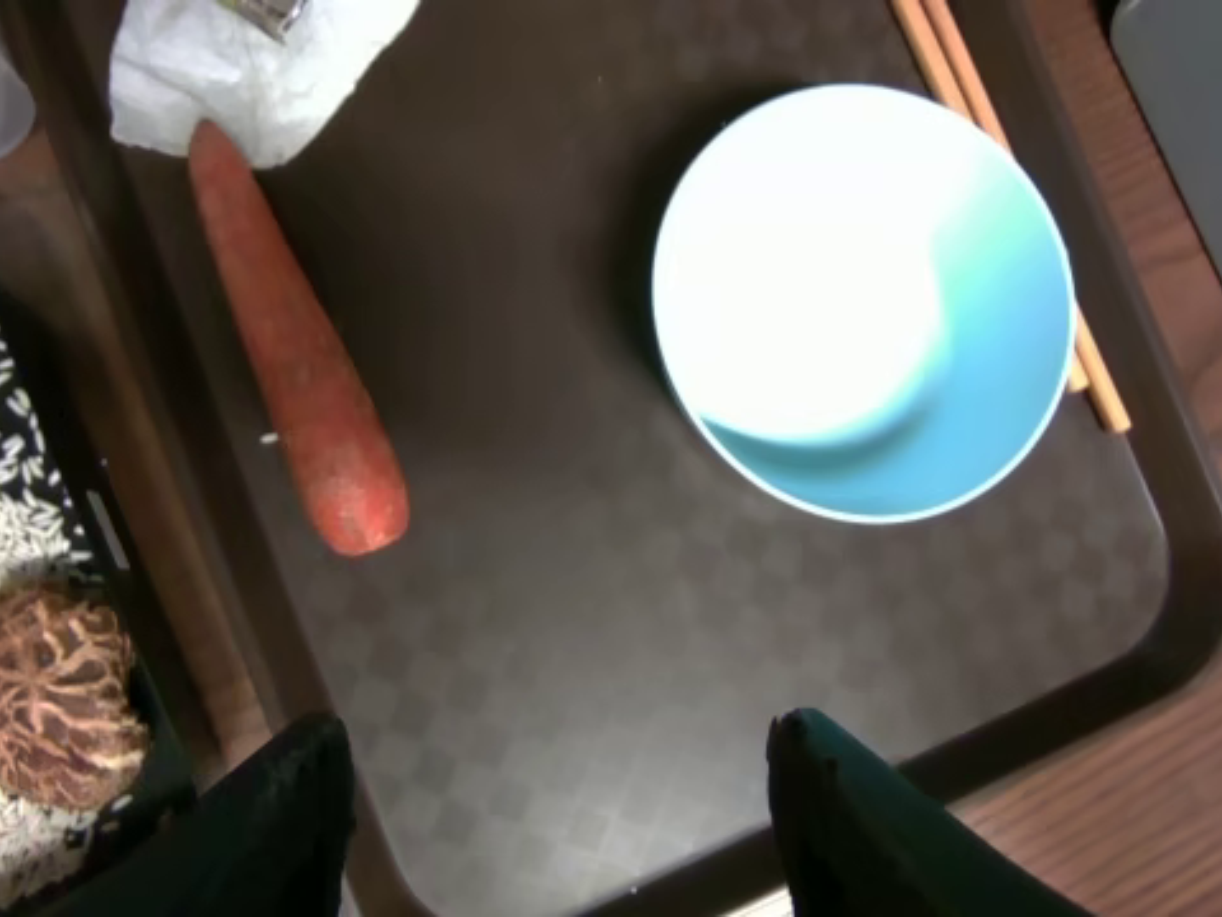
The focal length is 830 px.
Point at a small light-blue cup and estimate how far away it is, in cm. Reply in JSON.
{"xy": [770, 233], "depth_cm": 26.4}
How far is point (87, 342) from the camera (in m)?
0.244
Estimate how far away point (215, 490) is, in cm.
24.5
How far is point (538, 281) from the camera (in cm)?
26.1
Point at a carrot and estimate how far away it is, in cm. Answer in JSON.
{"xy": [322, 411], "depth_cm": 22.5}
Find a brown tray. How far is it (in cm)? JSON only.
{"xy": [553, 658], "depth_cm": 25.2}
